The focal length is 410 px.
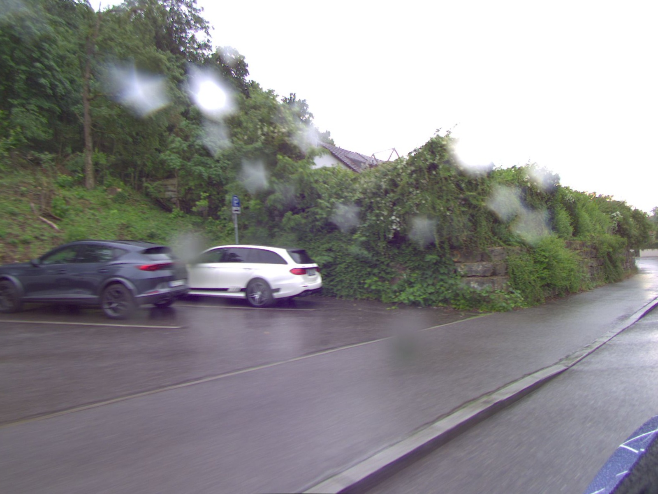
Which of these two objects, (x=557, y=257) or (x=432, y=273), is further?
(x=557, y=257)

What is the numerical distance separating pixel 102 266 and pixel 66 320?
1147 millimetres

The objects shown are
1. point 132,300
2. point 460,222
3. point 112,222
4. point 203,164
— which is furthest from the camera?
point 203,164

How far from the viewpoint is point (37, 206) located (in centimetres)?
1511

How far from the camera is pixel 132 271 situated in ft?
25.7

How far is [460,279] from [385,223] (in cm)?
257

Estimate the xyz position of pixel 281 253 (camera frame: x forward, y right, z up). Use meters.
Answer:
(9.82, -1.15, -0.16)

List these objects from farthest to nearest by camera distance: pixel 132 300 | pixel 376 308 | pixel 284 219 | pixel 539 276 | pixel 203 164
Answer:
pixel 203 164, pixel 284 219, pixel 539 276, pixel 376 308, pixel 132 300

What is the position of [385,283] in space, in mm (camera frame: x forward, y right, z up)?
(11353, 1543, -950)

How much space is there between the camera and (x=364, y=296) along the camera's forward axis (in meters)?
11.7

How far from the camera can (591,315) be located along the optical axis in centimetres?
927

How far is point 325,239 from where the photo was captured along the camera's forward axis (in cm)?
1261

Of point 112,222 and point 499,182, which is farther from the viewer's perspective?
point 112,222

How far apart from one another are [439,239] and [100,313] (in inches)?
317

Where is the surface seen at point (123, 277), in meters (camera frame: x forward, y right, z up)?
(7.76, -4.01, -0.57)

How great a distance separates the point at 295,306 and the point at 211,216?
1006 cm

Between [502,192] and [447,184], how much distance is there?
181 centimetres

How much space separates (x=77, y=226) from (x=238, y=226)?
5.60 metres

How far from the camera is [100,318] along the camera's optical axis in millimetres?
7731

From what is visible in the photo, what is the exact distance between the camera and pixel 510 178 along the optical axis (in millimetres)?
11966

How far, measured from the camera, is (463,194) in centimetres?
1055

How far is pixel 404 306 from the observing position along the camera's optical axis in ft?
34.1

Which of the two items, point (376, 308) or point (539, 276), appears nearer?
point (376, 308)
